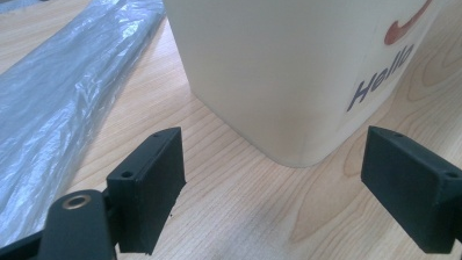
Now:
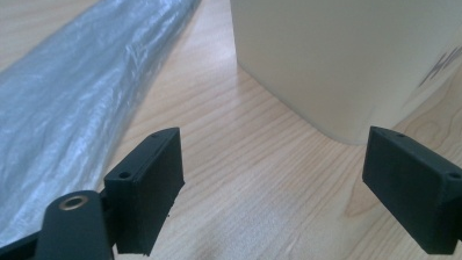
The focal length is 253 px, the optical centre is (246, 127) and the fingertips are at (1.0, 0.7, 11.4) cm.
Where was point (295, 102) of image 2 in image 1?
[244, 129]
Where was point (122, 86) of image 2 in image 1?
[71, 127]
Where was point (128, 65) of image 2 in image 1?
[77, 104]
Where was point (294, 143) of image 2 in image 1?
[243, 170]
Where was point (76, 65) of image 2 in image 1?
[24, 107]
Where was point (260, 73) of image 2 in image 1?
[212, 101]
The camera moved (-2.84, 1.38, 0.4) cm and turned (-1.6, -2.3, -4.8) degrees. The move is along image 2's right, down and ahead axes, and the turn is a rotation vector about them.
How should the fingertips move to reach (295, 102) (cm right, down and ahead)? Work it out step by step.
In image 1: (244, 129)
Lens distortion: small
Without the rotation = (244, 129) rotated by (1.6, 2.3, 4.8) degrees = (254, 122)
Shift in x = 254 - 295 = -41 px
Pixels from centre = 254 - 246 = 8 px
Depth = (focal length × move right - pixels from centre × move ahead) / shift = (253 × (-2.84) - 8 × 0.4) / (-41) = (-718.52 - 3.2) / (-41) = -721.72 / (-41) = 17.6 cm
Right of the camera = (x - centre x) × depth / focal length = (295 - 246) × 17.6 / 253 = 3.4 cm
Down from the camera = (y - centre y) × depth / focal length = (102 - 127) × 17.6 / 253 = -1.7 cm
From the fingertips = (right, down, depth) - fingertips = (3.4, -1.7, 17.6) - (1.0, 0.7, 11.4) = (2.4, -2.4, 6.2) cm
Between the fingers? no
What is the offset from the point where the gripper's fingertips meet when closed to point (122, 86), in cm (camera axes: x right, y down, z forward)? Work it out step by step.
In image 1: (71, 127)
Lens distortion: small
Without the rotation = (71, 127) rotated by (1.6, 2.3, 4.8) degrees = (86, 106)
Shift in x = 86 - 122 = -36 px
Pixels from centre = 86 - 246 = -160 px
Depth = (focal length × move right - pixels from centre × move ahead) / shift = (253 × (-2.84) - (-160) × 0.4) / (-36) = (-718.52 - (-64)) / (-36) = -654.52 / (-36) = 18.2 cm
Right of the camera = (x - centre x) × depth / focal length = (122 - 246) × 18.2 / 253 = -8.9 cm
Down from the camera = (y - centre y) × depth / focal length = (86 - 127) × 18.2 / 253 = -2.9 cm
From the fingertips = (right, down, depth) - fingertips = (-8.9, -2.9, 18.2) - (1.0, 0.7, 11.4) = (-9.9, -3.6, 6.8) cm
Between the fingers? no
